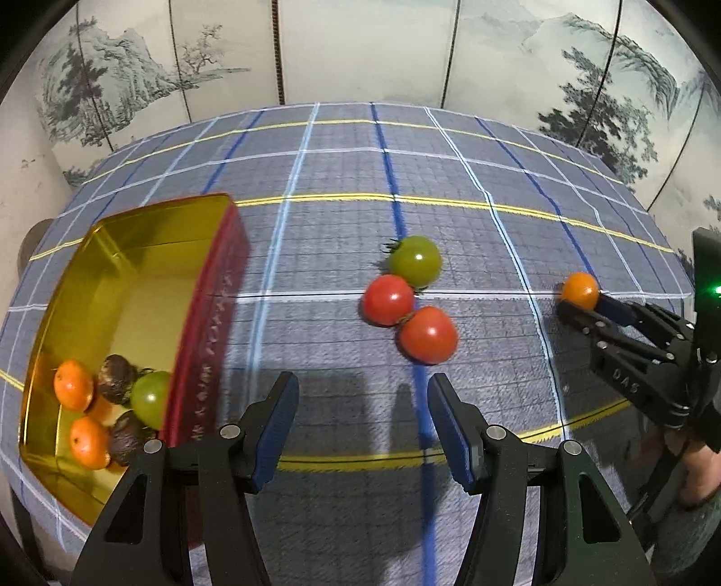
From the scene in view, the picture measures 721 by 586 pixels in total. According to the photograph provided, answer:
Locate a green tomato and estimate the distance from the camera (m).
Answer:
[416,262], 0.170 m

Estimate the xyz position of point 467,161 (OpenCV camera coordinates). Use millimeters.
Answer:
(139, -189, 310)

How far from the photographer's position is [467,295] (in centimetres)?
19.4

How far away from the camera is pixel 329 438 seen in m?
0.139

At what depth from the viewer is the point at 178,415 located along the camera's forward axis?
0.331 feet

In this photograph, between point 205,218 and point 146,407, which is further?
point 205,218

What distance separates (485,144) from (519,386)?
37.7 centimetres

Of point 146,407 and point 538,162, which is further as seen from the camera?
point 538,162

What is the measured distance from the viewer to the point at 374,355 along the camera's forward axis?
16.7 cm

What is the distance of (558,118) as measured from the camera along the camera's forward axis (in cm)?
56.4

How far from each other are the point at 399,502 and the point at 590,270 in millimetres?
282

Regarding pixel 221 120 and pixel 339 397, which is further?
pixel 221 120

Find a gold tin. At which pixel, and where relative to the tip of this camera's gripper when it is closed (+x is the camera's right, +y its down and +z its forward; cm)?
(135, 253), offset (-22.5, -8.7, 7.5)

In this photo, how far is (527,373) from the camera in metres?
0.162

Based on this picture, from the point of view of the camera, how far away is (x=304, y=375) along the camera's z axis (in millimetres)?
159

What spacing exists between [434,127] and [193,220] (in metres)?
0.382

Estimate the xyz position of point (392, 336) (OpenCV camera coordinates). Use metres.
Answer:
(0.019, 0.020, 0.173)

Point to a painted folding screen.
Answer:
(361,50)

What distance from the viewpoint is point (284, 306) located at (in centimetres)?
18.4

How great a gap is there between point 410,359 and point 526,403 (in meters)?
0.085

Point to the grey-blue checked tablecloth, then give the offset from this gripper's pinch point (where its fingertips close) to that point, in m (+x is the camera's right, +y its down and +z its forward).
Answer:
(451, 171), offset (0.107, -0.193, 0.158)
